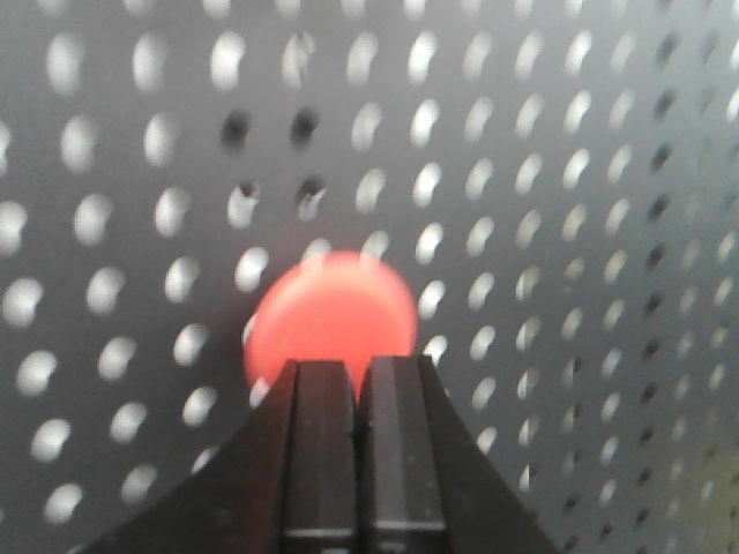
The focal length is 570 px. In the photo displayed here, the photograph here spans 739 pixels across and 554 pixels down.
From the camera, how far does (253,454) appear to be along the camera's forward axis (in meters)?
0.077

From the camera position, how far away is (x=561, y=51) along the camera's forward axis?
0.155 metres

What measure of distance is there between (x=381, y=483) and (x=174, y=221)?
79 mm

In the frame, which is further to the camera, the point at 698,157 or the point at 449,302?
the point at 698,157

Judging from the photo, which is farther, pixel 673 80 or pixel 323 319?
pixel 673 80

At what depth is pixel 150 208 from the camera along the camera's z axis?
0.126m

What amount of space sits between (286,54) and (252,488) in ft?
0.313

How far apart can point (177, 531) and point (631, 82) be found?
163 millimetres

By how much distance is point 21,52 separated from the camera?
0.370 feet

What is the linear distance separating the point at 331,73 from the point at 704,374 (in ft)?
0.560

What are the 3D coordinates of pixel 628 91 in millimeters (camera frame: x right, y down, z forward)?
(78, -46, 165)

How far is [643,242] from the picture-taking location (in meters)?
0.179

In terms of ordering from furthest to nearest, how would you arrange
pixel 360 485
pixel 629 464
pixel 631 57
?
1. pixel 629 464
2. pixel 631 57
3. pixel 360 485

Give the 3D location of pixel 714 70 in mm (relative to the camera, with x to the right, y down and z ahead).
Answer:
(109, -55, 176)

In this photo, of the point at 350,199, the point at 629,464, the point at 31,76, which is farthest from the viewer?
the point at 629,464

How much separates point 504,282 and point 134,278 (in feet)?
0.323

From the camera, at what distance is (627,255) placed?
178 millimetres

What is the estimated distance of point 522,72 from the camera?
0.497 feet

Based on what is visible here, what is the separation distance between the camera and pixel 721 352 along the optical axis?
0.205 metres

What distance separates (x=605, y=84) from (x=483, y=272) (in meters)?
0.063

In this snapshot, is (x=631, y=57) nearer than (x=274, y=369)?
No

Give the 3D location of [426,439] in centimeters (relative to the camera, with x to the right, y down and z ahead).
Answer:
(1.0, 2.8, 8.4)

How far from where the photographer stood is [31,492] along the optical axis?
0.129 meters
